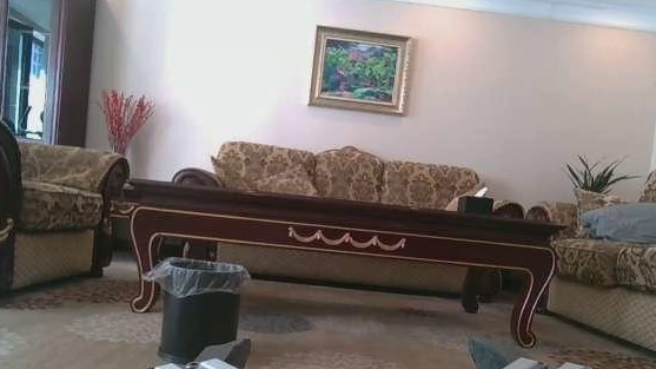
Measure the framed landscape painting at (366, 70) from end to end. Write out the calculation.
True size ≈ 77.5 cm
Edge pixels: (314, 65), (407, 75)
Size in pixels = √((407 − 314)² + (75 − 65)²) = 94 px
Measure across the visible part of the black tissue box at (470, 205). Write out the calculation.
True size ≈ 14.5 cm
Edge pixels: (458, 205), (492, 205)
Size in pixels = 492 − 458 = 34 px
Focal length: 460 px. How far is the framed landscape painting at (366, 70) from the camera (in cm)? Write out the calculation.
Distance from the camera = focal length × true size / size in pixels = 460 × 77.5 / 94 = 379.3 cm
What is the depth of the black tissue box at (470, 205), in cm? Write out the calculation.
Distance from the camera = focal length × true size / size in pixels = 460 × 14.5 / 34 = 196.2 cm
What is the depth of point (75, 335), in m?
1.396
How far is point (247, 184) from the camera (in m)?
3.135
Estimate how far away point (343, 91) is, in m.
3.795
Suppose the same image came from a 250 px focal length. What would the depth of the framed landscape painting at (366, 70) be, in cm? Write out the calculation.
Distance from the camera = focal length × true size / size in pixels = 250 × 77.5 / 94 = 206.1 cm
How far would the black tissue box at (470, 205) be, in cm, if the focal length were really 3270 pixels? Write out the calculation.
Distance from the camera = focal length × true size / size in pixels = 3270 × 14.5 / 34 = 1394.6 cm
